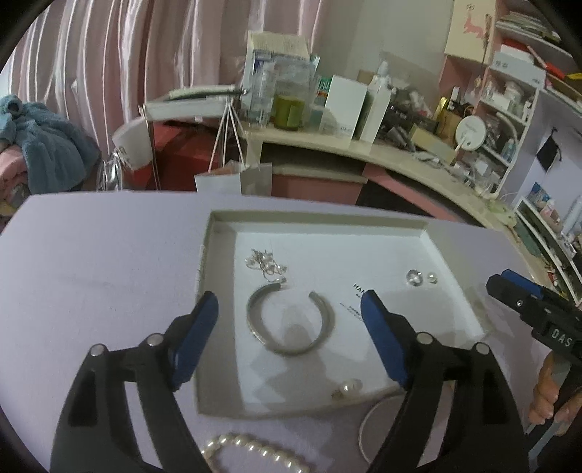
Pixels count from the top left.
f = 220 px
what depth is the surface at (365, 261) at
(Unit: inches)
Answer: 9.6 inches
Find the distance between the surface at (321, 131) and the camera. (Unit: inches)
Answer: 24.5 inches
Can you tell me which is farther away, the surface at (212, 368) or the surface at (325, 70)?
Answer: The surface at (325, 70)
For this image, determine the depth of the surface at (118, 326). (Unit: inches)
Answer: 5.4 inches
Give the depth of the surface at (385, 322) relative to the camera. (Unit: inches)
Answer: 3.3 inches
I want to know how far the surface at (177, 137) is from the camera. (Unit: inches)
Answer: 21.0 inches
